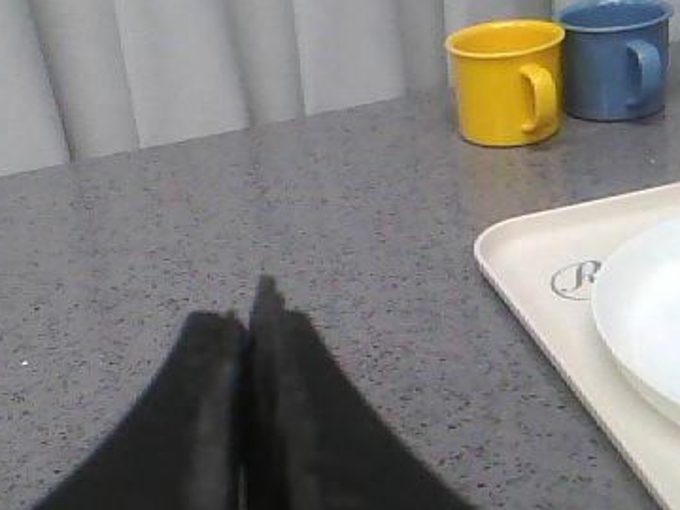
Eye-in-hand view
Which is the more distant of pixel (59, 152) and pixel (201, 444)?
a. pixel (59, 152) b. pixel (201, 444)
a. pixel (59, 152)
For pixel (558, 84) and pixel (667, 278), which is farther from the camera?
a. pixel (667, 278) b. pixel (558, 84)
b. pixel (558, 84)
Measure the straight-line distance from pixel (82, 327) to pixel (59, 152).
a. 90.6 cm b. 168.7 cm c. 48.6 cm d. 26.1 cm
d. 26.1 cm
